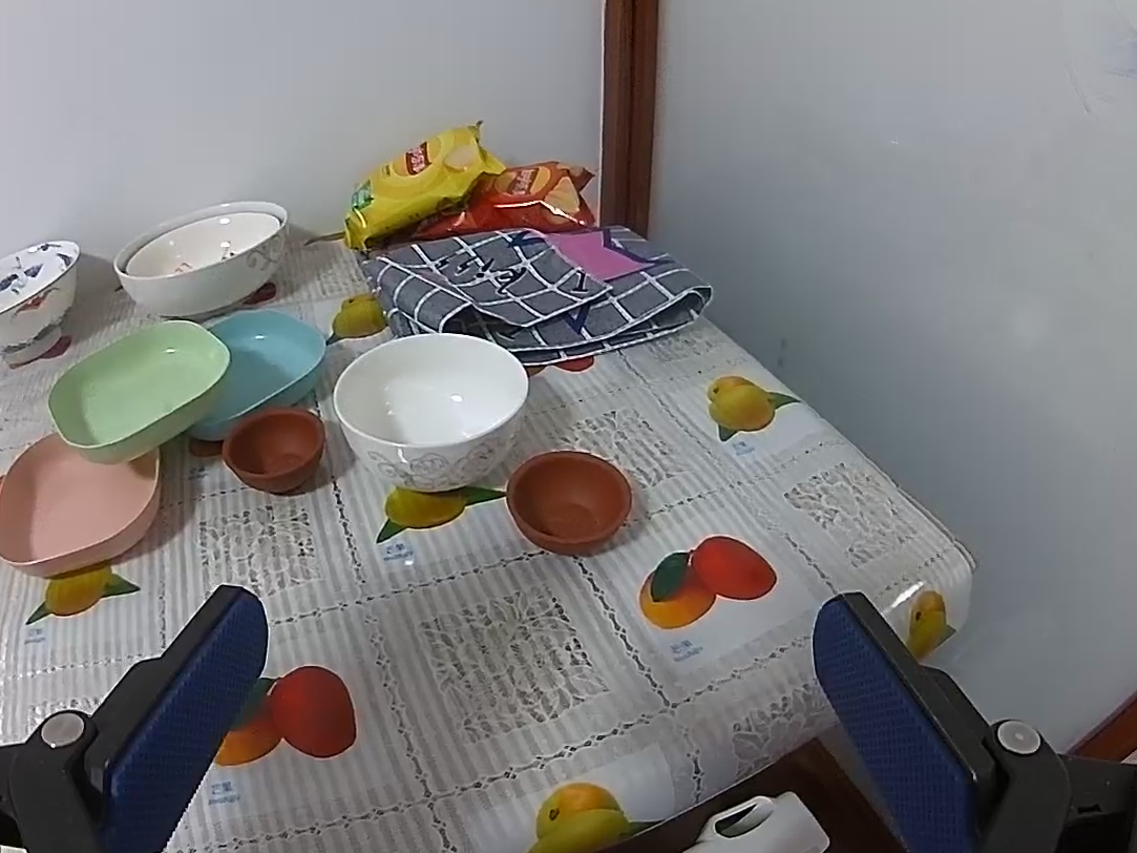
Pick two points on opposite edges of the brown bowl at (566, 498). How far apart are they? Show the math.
Actual size ≈ 7.2 cm
Opposite edges: (507, 502), (631, 502)
Apparent size = 631 - 507 = 124 px
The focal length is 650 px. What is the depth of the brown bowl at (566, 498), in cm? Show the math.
Depth = focal length · actual size / apparent size = 650 · 7.2 / 124 = 37.7 cm
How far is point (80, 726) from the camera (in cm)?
6.2
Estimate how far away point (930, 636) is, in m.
0.340
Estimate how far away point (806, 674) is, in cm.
30.4
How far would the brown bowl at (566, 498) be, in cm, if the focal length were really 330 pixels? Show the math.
Depth = focal length · actual size / apparent size = 330 · 7.2 / 124 = 19.2 cm
